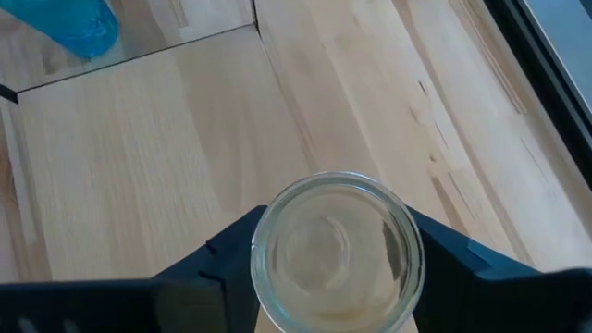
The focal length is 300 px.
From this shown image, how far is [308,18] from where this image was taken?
0.311m

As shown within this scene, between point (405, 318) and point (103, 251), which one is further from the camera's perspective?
point (103, 251)

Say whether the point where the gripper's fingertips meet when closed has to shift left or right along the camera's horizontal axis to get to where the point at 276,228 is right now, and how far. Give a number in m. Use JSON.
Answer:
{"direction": "left", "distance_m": 0.018}

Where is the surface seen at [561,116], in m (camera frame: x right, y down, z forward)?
(0.252, -0.050, 0.290)

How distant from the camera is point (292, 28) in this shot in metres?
0.308

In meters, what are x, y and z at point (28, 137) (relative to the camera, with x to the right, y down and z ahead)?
(-0.209, -0.023, 0.228)

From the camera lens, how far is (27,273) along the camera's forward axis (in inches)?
9.86

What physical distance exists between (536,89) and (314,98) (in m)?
0.224

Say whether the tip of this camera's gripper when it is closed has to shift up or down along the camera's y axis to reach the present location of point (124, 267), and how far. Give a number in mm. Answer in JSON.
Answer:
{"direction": "down", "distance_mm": 53}

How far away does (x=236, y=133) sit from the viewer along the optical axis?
0.235 meters

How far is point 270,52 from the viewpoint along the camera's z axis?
0.989ft

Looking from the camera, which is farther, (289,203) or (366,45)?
(366,45)

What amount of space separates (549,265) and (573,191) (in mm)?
74

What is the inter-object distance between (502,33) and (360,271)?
349mm

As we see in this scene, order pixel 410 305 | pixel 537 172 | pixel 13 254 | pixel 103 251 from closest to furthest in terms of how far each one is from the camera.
pixel 410 305 → pixel 103 251 → pixel 13 254 → pixel 537 172

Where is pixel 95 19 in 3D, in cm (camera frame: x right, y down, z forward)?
(-18.4, -13.2, 26.7)

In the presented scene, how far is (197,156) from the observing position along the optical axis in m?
0.230

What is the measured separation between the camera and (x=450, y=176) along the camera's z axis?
0.282 meters

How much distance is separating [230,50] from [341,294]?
22.4cm

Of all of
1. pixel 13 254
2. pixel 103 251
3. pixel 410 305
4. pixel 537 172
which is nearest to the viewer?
pixel 410 305

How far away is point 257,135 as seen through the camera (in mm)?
236

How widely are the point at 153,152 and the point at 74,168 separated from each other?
5.9 centimetres

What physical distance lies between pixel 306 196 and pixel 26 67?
0.349 m

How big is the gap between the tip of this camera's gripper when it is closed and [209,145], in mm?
152

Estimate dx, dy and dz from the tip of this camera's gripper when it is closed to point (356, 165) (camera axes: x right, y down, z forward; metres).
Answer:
(0.040, -0.020, 0.171)

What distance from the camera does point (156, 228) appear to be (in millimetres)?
219

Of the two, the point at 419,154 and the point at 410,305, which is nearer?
the point at 410,305
